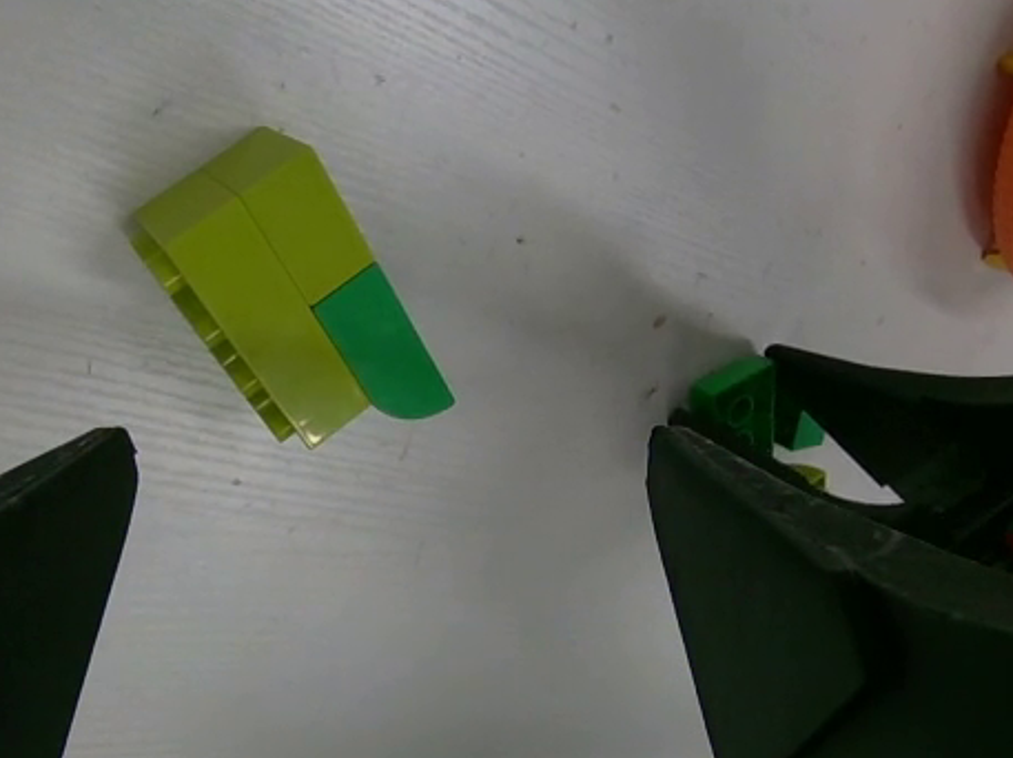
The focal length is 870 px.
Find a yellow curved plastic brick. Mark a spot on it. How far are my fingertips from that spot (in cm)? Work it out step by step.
Where the fingertips would meet: at (384, 446), depth: about 14.9 cm
Yellow curved plastic brick: at (198, 240), depth: about 18.1 cm
Forward = object depth - fingertip depth = 18.1 - 14.9 = 3.2 cm
Right of the fingertips: about -4.0 cm
Down from the fingertips: about -3.9 cm
Straight-line distance = sqrt(forward^2 + right^2 + down^2) = sqrt(3.2^2 + (-4.0)^2 + (-3.9)^2) = 6.4 cm
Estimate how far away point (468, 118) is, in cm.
23.5
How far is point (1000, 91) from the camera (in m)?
0.349
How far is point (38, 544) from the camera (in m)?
0.116
